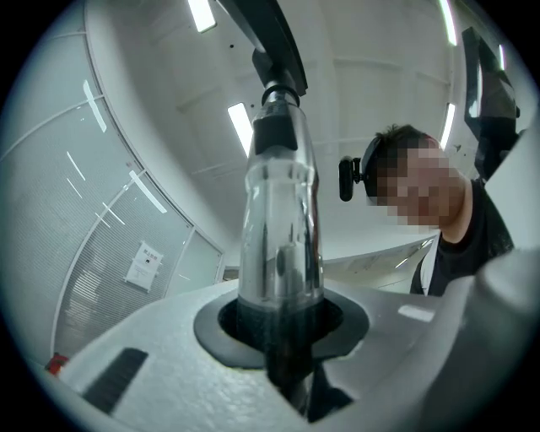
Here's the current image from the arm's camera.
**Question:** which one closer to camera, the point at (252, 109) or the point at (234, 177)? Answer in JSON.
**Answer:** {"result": "point at (252, 109)"}

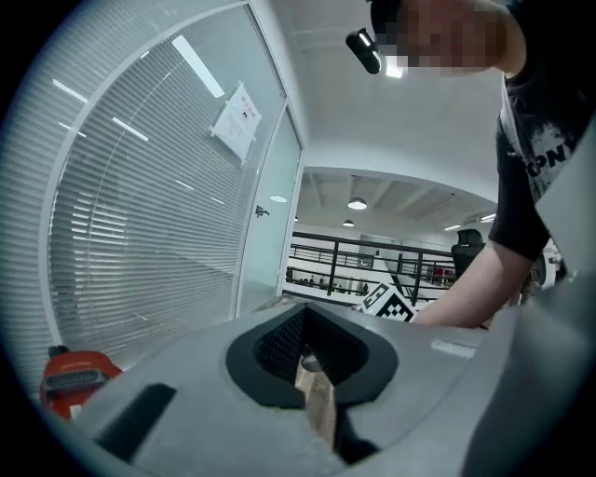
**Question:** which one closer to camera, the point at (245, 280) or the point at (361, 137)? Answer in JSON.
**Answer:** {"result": "point at (245, 280)"}

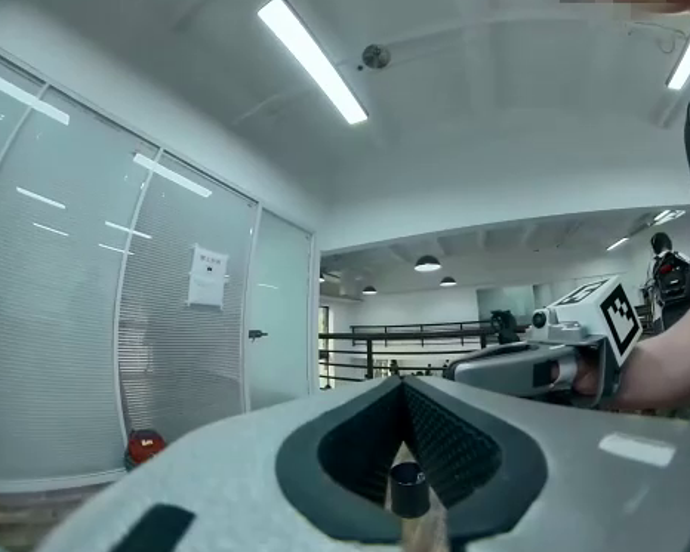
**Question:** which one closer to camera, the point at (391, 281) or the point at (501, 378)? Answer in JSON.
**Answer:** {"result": "point at (501, 378)"}

